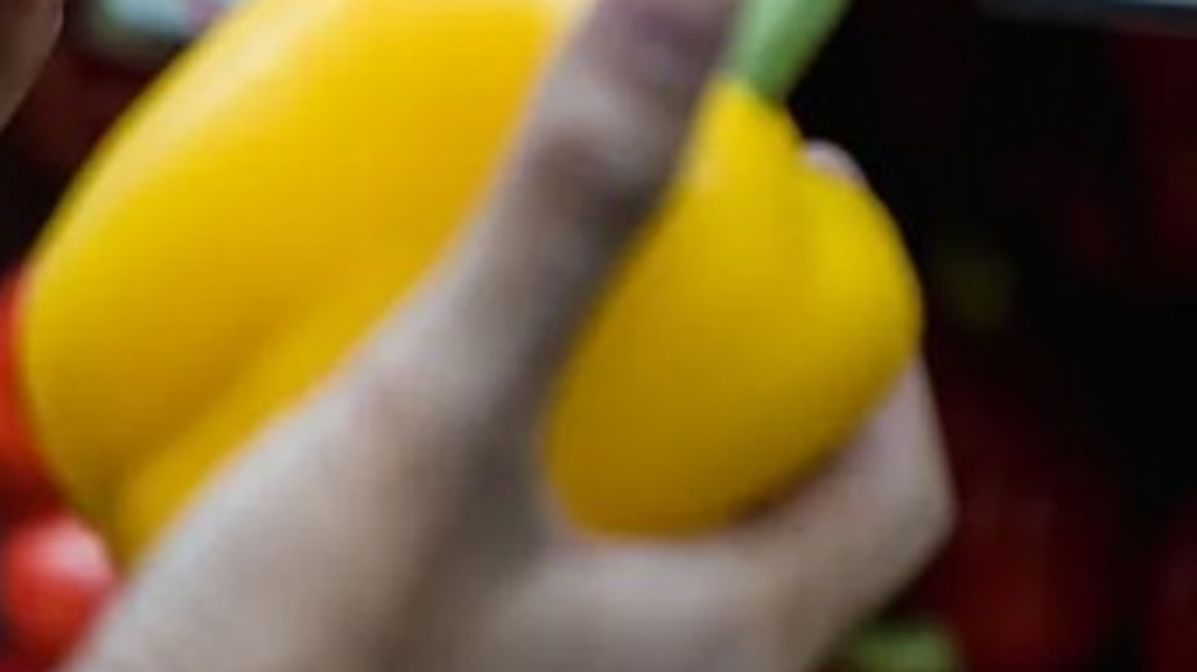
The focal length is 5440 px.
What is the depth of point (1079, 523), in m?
0.824
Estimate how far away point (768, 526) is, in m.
0.680
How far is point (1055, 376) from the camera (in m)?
0.830
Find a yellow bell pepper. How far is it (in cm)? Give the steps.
Pixel: (393, 180)
Endpoints: (43, 236), (876, 201)
Apparent size = sqrt((876 - 43)**2 + (236 - 201)**2) = 834 px
True size ~ 10.6 cm
Distance = focal length * true size / apparent size = 5440 * 10.6 / 834 = 69.1 cm
